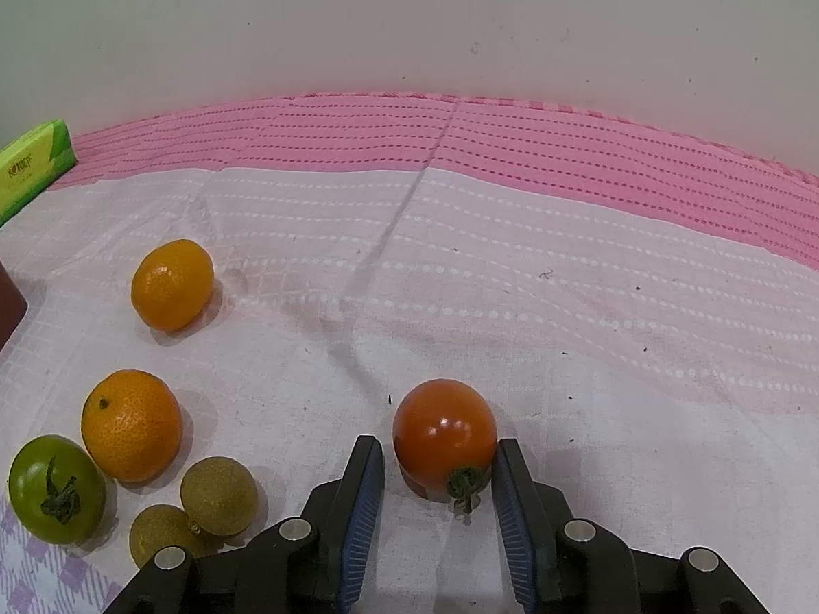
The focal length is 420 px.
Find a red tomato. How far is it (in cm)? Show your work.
Location: (445, 429)
Edge pixels: (420, 486), (467, 385)
Apparent size = √((467 - 420)² + (486 - 385)²) = 111 px
Actual size ≈ 3.0 cm
Distance = focal length · actual size / apparent size = 420 · 3.0 / 111 = 11.4 cm
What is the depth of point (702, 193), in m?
0.242
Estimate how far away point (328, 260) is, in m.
0.181
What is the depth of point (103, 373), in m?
0.144
